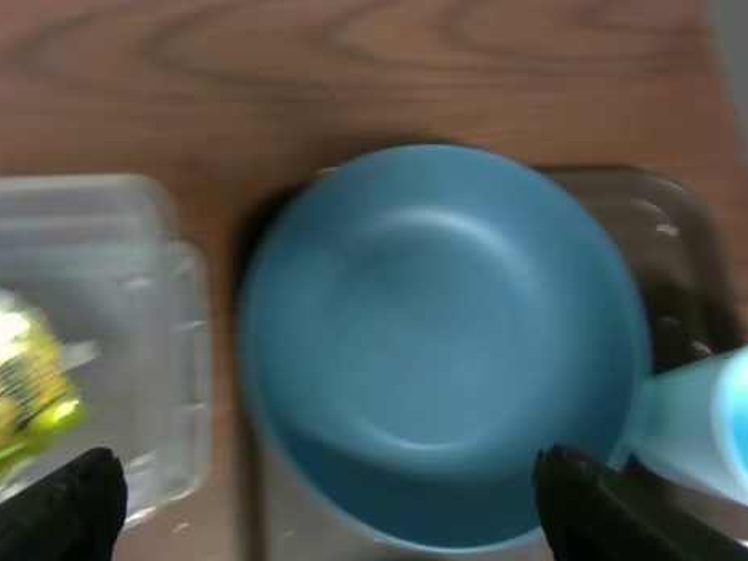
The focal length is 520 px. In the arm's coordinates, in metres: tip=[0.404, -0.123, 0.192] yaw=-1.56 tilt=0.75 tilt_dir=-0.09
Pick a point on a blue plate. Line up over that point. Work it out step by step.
Blue plate: at (445, 345)
Where the gripper would land: (293, 454)
Offset right in the image: about 0.088 m
Offset up in the image: about 0.061 m
Image right, in the arm's axes = (cos(yaw), sin(yaw)) = (cos(-1.56), sin(-1.56)) = (0.011, -1.000)
Image up, in the arm's axes = (-sin(yaw), cos(yaw)) = (1.000, 0.011)
Move = offset right * image right + offset up * image up = 0.088 * (0.011, -1.000) + 0.061 * (1.000, 0.011) = (0.062, -0.087) m
Target = tip + move = (0.404, -0.123) + (0.062, -0.087) = (0.466, -0.210) m
Distance to move = sqrt(0.062^2 + (-0.087)^2) = 0.107 m
Lined up before the move (within 0.02 m)? 0.107 >= 0.02, so no
